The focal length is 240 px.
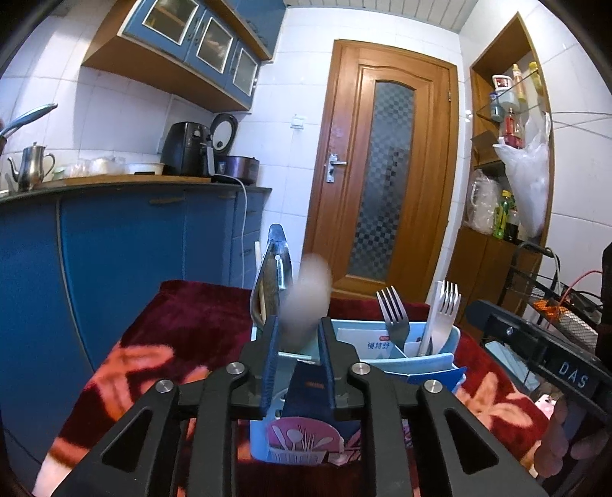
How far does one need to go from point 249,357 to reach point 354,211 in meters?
1.348

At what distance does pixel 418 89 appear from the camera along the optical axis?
1.048 metres

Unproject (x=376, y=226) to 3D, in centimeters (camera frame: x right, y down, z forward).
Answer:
(44.9, -21.0, 135.1)

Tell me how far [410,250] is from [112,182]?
1.458m

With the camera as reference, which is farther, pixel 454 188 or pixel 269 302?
pixel 454 188

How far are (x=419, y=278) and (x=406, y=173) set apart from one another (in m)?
0.651

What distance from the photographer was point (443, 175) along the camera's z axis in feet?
3.843

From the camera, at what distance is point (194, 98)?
1.038 m

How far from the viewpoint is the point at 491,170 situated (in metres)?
0.853

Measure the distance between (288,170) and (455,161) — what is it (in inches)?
41.79

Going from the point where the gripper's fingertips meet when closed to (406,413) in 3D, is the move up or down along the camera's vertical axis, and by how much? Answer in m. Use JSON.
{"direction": "down", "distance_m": 0.017}

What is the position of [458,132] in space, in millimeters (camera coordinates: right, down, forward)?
(983, -809, 1068)

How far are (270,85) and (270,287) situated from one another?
162.8 centimetres

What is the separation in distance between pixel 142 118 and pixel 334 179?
113.5 centimetres

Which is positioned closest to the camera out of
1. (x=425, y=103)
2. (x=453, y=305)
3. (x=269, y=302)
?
(x=269, y=302)

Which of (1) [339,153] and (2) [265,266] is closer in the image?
(2) [265,266]

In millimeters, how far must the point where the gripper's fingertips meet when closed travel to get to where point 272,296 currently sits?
30

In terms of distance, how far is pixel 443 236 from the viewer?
126.3cm

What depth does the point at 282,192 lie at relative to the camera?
1.432 meters

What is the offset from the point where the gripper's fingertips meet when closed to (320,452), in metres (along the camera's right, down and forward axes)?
(0.015, 0.105, 0.000)

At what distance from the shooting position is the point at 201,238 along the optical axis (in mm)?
876

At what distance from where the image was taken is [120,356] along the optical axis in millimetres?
201

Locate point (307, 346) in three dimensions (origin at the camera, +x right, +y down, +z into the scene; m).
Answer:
(0.003, 0.044, 0.117)

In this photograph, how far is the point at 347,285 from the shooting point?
1463 millimetres

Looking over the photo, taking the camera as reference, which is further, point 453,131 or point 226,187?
point 453,131

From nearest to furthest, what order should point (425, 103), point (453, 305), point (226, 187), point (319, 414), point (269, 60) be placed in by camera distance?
point (319, 414), point (453, 305), point (226, 187), point (425, 103), point (269, 60)

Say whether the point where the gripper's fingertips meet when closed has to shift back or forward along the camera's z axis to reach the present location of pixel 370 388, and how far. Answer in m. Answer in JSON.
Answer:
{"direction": "back", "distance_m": 0.065}
